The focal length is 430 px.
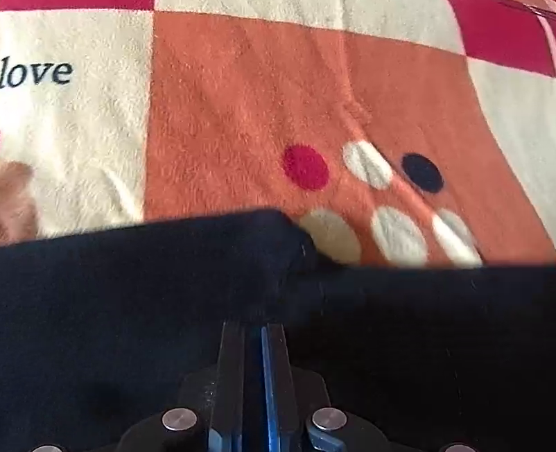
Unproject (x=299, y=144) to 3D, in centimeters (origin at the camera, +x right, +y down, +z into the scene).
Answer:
(1.3, -4.7, 24.4)

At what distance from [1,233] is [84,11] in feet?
0.553

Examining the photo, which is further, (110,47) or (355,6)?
(355,6)

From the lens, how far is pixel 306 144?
0.803ft

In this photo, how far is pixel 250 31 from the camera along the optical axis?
10.62 inches

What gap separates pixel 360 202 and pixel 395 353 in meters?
0.095

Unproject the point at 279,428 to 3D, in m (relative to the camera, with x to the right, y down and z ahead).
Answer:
(0.001, 0.038, 0.074)

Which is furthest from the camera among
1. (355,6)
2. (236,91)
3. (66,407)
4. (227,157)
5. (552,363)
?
(355,6)

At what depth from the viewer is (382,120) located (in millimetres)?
272

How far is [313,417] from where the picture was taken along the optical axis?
0.078 meters

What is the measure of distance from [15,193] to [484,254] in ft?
0.832

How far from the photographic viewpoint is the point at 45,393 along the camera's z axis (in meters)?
0.119

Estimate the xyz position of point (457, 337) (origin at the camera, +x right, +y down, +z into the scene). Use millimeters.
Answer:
(75, 45, 162)

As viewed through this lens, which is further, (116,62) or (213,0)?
(213,0)

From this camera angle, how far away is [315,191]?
225 mm

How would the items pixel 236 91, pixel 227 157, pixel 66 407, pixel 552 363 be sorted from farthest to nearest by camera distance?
1. pixel 236 91
2. pixel 227 157
3. pixel 552 363
4. pixel 66 407

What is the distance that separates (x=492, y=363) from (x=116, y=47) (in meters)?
0.272

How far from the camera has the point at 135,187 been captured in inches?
8.05

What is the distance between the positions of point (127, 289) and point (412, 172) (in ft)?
0.602

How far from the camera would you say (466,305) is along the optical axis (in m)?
0.173

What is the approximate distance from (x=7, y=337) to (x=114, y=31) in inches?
8.19

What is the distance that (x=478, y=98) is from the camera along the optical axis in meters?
0.309
